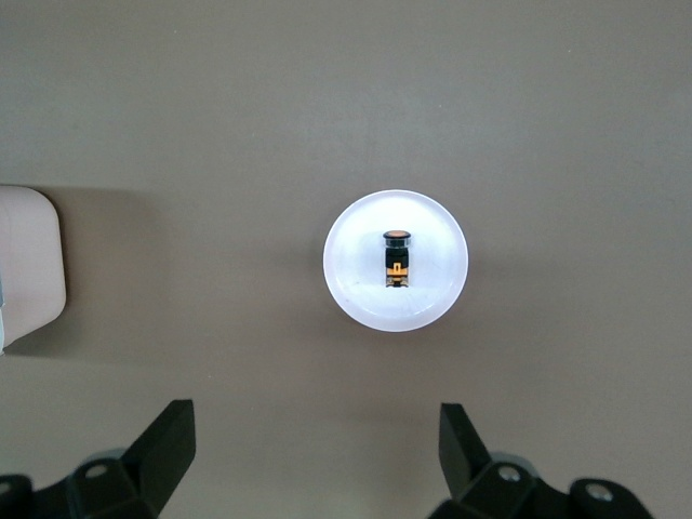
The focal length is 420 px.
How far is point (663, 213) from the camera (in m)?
0.51
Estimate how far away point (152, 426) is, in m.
0.13
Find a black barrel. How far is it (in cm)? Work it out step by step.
Location: (397, 257)
Endpoints: (397, 230), (397, 287)
Apparent span = 287 − 230 = 57 px
Physical span ≈ 7.1 cm
Depth = focal length × physical span / apparent span = 420 × 7.1 / 57 = 52.3 cm
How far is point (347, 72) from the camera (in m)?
0.52
